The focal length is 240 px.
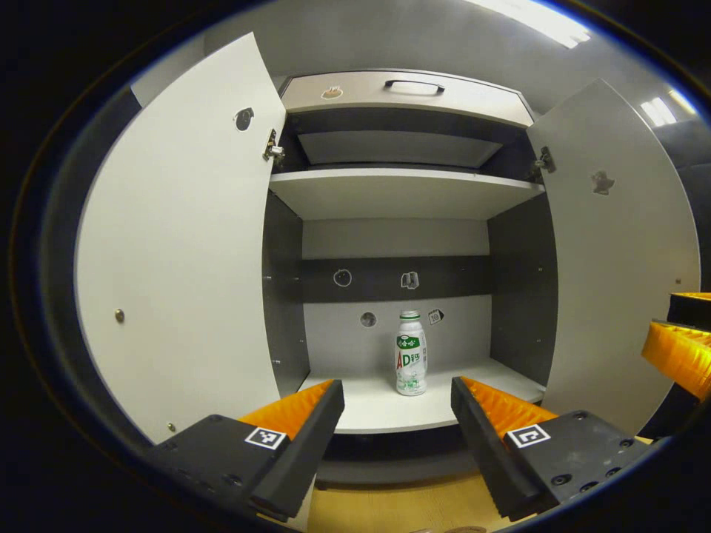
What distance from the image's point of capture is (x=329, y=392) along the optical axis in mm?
135

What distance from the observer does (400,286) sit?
57.8 centimetres

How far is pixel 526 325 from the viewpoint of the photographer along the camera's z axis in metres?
0.391

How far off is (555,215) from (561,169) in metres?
0.094

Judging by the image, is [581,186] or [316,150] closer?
[581,186]

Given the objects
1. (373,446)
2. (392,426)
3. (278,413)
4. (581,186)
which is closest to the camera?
(278,413)

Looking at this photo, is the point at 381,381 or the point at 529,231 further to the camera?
the point at 381,381

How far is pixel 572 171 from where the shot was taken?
0.723ft

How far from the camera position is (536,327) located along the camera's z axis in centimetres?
35.4

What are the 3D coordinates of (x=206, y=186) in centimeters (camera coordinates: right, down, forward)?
(-14.5, -8.4, 18.1)

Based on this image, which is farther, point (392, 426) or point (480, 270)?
point (480, 270)

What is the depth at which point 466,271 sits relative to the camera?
0.568 metres

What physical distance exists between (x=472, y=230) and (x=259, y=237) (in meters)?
0.524

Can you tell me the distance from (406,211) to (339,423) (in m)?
0.517

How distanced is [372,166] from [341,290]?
0.386 meters

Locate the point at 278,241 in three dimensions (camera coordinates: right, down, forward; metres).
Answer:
(-0.147, -0.053, 0.432)

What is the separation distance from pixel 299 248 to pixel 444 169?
1.510ft

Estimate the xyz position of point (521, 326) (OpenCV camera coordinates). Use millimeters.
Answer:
(358, 151, 410)

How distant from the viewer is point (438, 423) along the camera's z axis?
0.969 ft

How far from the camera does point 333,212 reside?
0.549 m

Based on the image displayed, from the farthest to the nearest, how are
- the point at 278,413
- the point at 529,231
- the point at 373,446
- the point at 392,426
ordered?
the point at 373,446 > the point at 529,231 > the point at 392,426 > the point at 278,413

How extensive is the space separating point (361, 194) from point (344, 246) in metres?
0.201

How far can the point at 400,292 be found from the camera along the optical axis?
1.894ft
